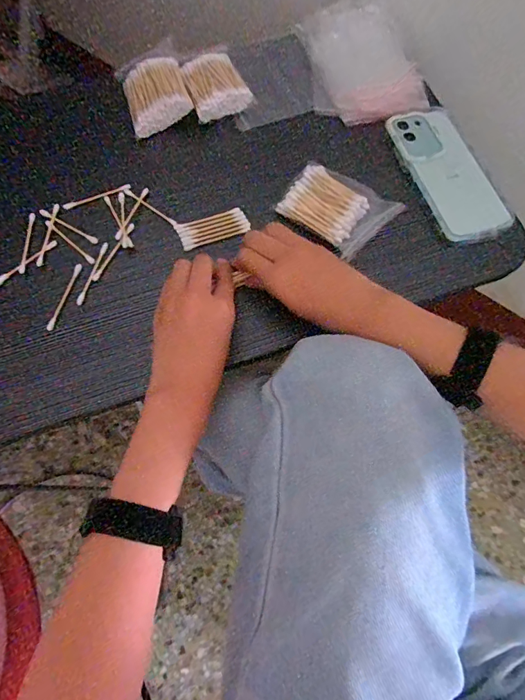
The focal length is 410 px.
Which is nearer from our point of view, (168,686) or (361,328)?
(361,328)

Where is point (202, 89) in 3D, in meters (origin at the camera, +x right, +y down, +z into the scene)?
(-0.064, -0.280, 0.438)

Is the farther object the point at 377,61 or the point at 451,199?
the point at 377,61

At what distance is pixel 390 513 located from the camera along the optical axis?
269 mm

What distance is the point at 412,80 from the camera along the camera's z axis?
45.3 cm

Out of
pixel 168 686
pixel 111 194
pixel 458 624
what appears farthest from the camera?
pixel 168 686

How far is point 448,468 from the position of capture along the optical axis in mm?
298

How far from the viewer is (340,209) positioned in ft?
1.32

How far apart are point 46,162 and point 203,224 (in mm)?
223

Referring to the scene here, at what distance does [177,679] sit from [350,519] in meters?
0.66

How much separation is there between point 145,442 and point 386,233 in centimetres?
29.5

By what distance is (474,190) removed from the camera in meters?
0.42

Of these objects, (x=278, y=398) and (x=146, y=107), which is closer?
(x=278, y=398)

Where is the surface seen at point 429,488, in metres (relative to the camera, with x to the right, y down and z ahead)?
(0.116, 0.097, 0.284)

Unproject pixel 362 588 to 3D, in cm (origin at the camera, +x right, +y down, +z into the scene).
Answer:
(6.5, 15.6, 26.7)

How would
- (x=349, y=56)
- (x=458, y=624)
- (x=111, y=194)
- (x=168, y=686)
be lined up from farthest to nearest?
(x=168, y=686) > (x=349, y=56) > (x=111, y=194) > (x=458, y=624)

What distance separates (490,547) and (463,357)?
2.109 ft

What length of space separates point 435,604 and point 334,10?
0.60m

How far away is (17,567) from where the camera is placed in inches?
14.66

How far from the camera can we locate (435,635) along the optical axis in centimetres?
27.5

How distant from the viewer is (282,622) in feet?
0.96

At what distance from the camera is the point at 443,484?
0.29m

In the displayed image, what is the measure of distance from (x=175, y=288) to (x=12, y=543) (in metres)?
0.28
